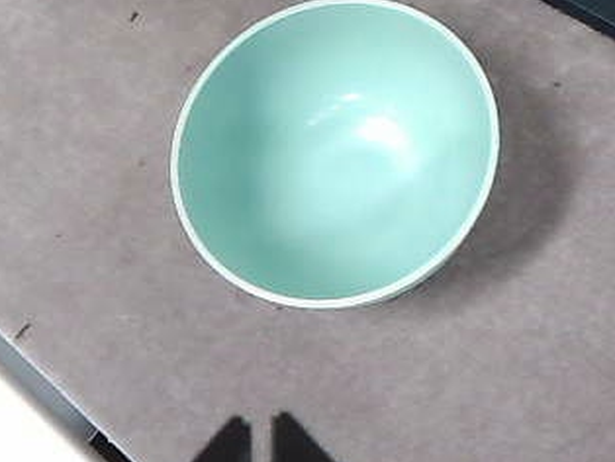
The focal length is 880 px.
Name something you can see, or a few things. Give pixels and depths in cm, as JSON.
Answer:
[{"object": "teal bowl", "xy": [337, 149], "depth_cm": 37.2}]

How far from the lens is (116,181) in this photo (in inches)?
15.71

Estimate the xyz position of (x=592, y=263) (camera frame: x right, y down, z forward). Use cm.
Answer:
(10.7, 1.2, 33.9)

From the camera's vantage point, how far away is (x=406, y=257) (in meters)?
0.343

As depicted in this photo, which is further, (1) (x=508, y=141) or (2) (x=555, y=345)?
(1) (x=508, y=141)

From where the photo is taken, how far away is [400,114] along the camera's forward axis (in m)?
0.360

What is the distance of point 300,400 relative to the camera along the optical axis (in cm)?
35.0

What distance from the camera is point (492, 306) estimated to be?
343 mm

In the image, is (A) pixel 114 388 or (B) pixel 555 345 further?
(A) pixel 114 388

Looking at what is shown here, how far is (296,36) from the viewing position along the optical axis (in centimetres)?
34.3

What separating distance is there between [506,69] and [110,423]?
0.221 m

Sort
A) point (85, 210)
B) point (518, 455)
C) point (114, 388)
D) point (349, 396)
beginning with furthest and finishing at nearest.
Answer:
point (85, 210) > point (114, 388) > point (349, 396) > point (518, 455)

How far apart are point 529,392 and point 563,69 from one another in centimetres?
13.2

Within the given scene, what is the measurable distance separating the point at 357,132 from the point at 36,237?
0.155 m

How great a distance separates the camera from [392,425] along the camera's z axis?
0.339 metres

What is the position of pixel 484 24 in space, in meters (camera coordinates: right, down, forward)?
(0.075, -0.088, 0.380)

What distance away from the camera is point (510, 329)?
339 millimetres

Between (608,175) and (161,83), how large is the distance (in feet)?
0.653
